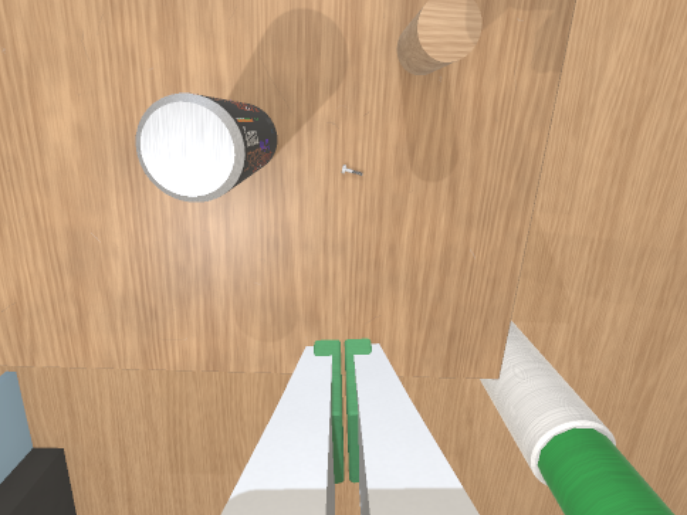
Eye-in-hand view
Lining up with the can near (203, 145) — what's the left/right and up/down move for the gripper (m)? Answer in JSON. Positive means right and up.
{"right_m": -0.066, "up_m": 0.051}
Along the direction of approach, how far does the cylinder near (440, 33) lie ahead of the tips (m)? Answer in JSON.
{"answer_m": 0.167}
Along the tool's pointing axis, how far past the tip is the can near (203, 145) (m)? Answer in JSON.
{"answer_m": 0.108}
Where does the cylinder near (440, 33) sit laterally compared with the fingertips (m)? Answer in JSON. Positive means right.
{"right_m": 0.061}
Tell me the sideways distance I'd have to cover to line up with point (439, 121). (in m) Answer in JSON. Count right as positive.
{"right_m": 0.083}
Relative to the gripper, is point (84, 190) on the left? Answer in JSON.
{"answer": true}
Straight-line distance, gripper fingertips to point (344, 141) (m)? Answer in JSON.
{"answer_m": 0.247}
